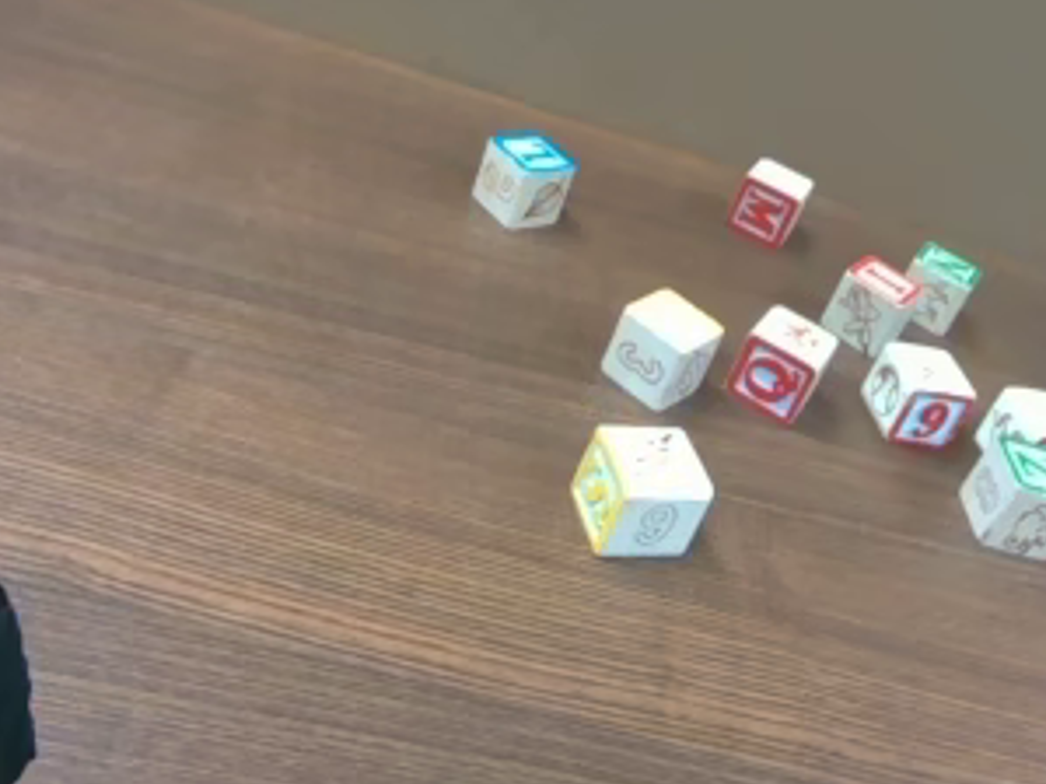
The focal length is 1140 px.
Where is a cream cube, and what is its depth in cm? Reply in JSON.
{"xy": [918, 393], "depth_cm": 44.4}
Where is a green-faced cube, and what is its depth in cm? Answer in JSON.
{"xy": [1026, 498], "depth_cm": 40.6}
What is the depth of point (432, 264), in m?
0.458
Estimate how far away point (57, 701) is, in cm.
25.3
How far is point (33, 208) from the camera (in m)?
0.406
